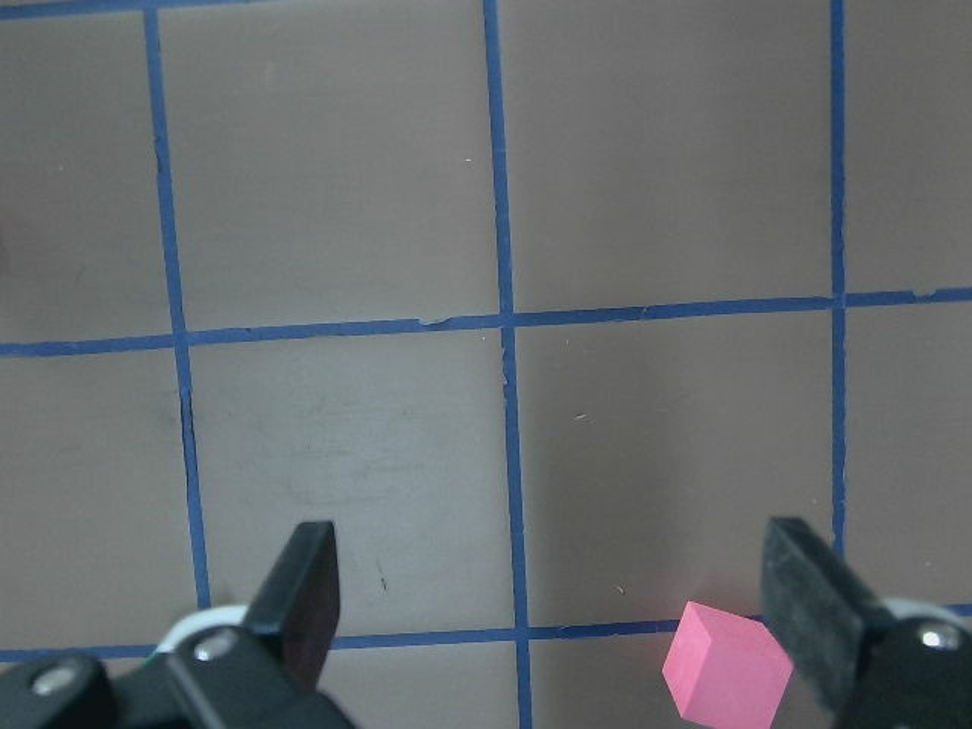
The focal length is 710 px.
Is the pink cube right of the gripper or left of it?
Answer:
right
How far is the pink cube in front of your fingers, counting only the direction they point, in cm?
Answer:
approx. 26.5cm
